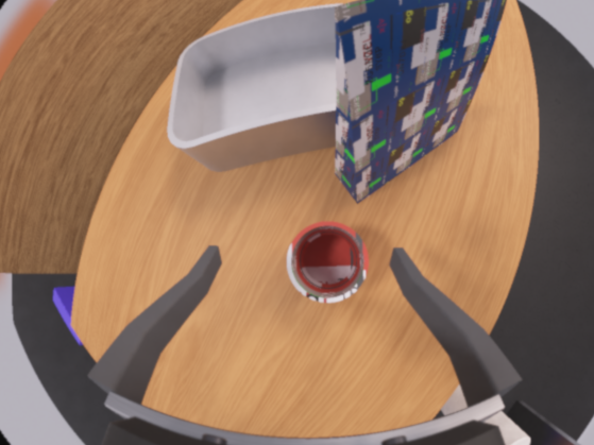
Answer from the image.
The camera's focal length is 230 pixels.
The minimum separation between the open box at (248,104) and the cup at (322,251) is 0.08 metres.
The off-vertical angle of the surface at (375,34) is 12 deg.
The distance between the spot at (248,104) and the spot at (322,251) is 0.17 metres.
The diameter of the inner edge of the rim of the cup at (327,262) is 0.05 metres.
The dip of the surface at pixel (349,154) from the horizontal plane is 90 deg.
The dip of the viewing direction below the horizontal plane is 79 deg.
